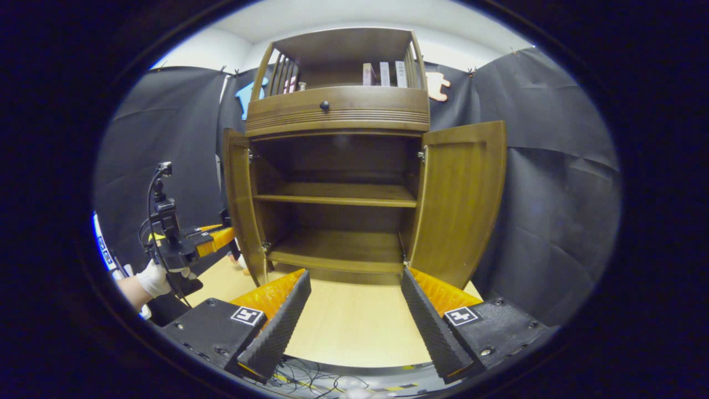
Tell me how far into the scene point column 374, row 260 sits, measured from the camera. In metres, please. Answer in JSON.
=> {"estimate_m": 0.680}
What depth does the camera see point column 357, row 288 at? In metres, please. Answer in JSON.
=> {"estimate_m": 0.614}
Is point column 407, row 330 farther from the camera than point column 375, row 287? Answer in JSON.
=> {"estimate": false}
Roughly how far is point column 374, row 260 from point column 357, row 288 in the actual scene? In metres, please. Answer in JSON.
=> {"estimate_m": 0.148}
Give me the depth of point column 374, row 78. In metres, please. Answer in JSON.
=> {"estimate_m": 0.603}
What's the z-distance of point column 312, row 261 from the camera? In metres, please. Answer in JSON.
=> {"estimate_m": 0.650}
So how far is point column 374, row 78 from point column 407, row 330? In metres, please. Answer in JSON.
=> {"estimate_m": 1.110}
